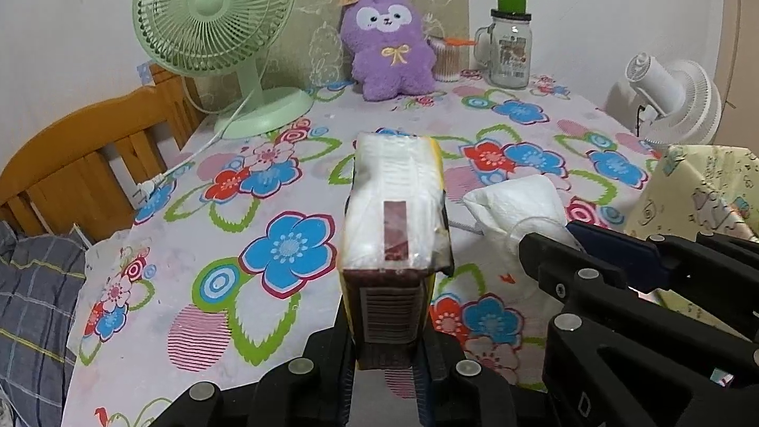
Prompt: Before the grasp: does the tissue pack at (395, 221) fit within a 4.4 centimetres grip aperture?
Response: Yes

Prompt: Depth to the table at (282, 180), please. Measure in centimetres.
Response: It's about 34.7 centimetres away.

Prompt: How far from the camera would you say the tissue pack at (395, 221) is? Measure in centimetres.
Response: The tissue pack at (395, 221) sits about 6.8 centimetres away.

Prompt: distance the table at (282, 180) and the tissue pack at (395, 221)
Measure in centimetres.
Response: Roughly 30.4 centimetres.

